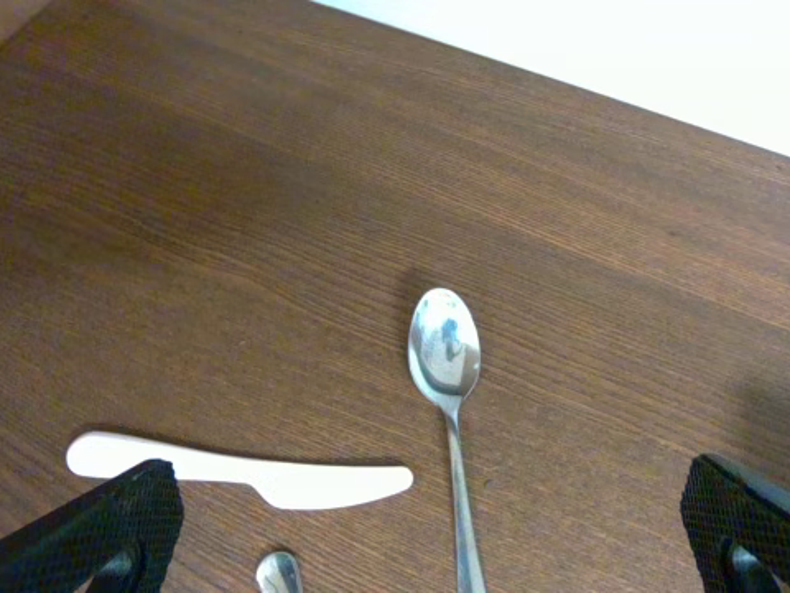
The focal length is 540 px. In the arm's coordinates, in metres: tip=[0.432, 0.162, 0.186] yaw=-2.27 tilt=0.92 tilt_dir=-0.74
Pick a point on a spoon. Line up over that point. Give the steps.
Spoon: at (443, 335)
Going straight down, the gripper lands at: (412, 538)
Error right in the picture ~ 0.013 m
Error up in the picture ~ 0.102 m
Picture right, in the arm's axes = (cos(yaw), sin(yaw)) = (cos(-2.27), sin(-2.27)) = (-0.644, -0.765)
Picture up, in the arm's axes = (-sin(yaw), cos(yaw)) = (0.765, -0.644)
Move = error right * picture right + error up * picture up = 0.013 * (-0.644, -0.765) + 0.102 * (0.765, -0.644) = (0.070, -0.076) m
Goal = tip + move = (0.432, 0.162) + (0.070, -0.076) = (0.502, 0.086) m
Length of the move = sqrt(0.070**2 + (-0.076)**2) = 0.103 m
Lined up already (within 0.02 m)? 0.103 >= 0.02, so no
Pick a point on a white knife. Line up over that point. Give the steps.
White knife: at (300, 486)
Going straight down, the gripper lands at: (412, 538)
Error right in the picture ~ -0.059 m
Error up in the picture ~ 0.024 m
Picture right, in the arm's axes = (cos(yaw), sin(yaw)) = (cos(-2.27), sin(-2.27)) = (-0.644, -0.765)
Picture up, in the arm's axes = (-sin(yaw), cos(yaw)) = (0.765, -0.644)
Move = error right * picture right + error up * picture up = -0.059 * (-0.644, -0.765) + 0.024 * (0.765, -0.644) = (0.056, 0.030) m
Goal = tip + move = (0.432, 0.162) + (0.056, 0.030) = (0.488, 0.192) m
Length of the move = sqrt(0.056**2 + 0.030**2) = 0.064 m
Lined up already (within 0.02 m)? 0.064 >= 0.02, so no
